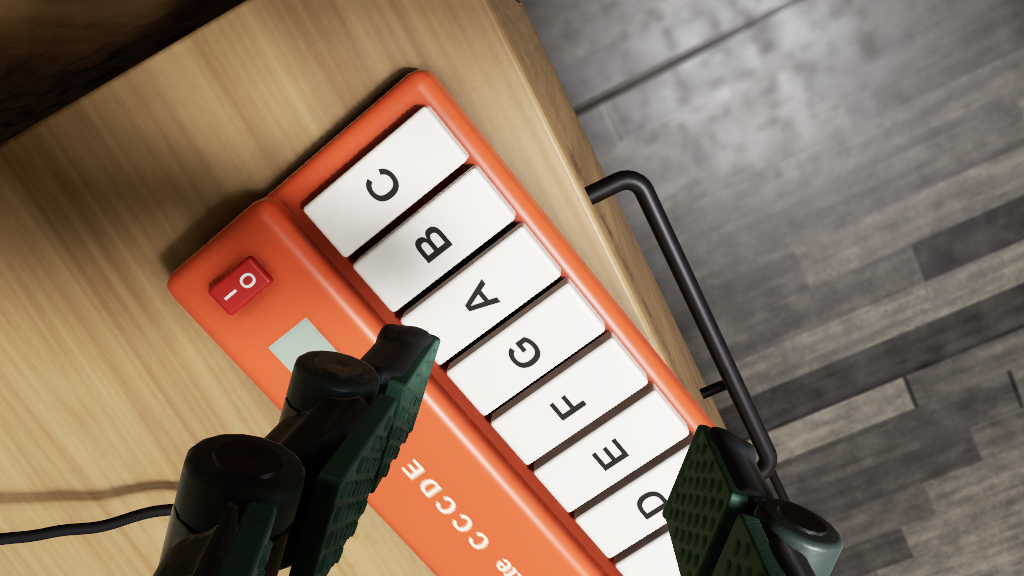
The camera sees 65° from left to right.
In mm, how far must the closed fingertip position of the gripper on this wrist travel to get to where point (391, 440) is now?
34

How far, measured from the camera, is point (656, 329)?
0.599 meters

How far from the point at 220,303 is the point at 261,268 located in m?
0.024

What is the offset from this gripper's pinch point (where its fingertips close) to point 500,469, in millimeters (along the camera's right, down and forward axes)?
(-14, 53, 230)

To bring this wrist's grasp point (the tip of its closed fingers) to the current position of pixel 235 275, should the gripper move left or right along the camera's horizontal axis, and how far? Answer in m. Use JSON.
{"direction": "left", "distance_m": 0.133}

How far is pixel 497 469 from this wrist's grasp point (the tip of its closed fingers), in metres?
0.236

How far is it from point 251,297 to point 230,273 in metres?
0.014

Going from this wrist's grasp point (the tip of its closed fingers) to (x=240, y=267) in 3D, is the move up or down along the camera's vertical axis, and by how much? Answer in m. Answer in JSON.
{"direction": "up", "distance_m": 0.046}

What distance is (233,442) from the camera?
11.0 centimetres

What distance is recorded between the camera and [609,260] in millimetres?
404

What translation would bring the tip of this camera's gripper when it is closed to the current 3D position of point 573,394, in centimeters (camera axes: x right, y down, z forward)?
(2.2, 1.5, 22.0)

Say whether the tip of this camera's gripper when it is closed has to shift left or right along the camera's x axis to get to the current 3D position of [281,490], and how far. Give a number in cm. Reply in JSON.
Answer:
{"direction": "left", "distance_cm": 3.8}

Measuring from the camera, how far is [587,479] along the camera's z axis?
1.311ft

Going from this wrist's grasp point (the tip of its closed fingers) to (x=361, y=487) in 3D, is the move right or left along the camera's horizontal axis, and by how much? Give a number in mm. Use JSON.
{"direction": "left", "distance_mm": 32}

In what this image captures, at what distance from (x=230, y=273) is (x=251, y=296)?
14 millimetres

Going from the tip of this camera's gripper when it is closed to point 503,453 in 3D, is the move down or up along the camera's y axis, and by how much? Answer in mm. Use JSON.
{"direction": "down", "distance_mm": 48}

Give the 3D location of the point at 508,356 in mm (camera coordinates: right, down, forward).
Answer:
(-2, 33, 382)

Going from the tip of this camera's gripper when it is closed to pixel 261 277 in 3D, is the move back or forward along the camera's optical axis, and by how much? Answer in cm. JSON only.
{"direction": "forward", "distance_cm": 19.8}

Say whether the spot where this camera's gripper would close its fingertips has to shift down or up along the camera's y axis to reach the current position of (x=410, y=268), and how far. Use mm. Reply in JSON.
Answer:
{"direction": "up", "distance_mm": 46}

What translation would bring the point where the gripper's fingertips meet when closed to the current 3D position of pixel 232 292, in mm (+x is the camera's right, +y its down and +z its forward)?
(-135, -35, 197)
